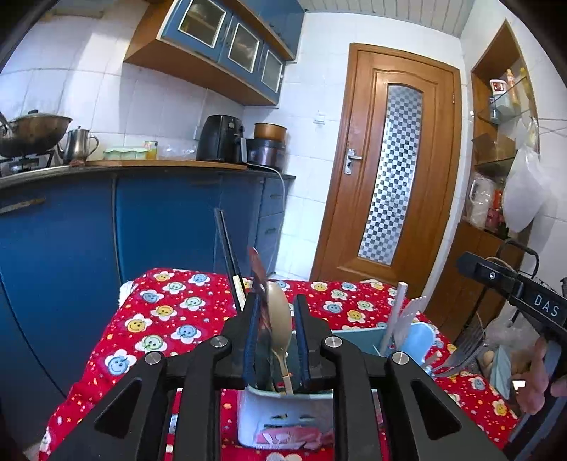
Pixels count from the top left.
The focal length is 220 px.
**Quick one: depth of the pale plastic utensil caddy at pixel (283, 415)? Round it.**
11 cm

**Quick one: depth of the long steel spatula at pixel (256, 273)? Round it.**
13 cm

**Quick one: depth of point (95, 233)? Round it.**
42 cm

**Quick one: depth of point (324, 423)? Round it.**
12 cm

